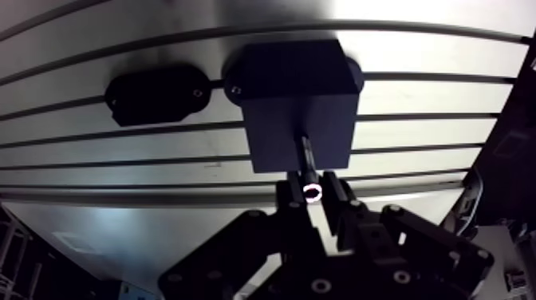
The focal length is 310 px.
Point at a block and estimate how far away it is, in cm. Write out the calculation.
Location: (159, 95)
Edges: (154, 67), (162, 122)
Span in pixels = √((162 − 154)² + (122 − 67)²) = 56 px
Actual span ≈ 4.9 cm
Distance = focal length × actual span ÷ span in pixels = 310 × 4.9 ÷ 56 = 27.1 cm
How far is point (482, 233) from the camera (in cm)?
236.9
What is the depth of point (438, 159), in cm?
32.9
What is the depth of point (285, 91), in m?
0.187
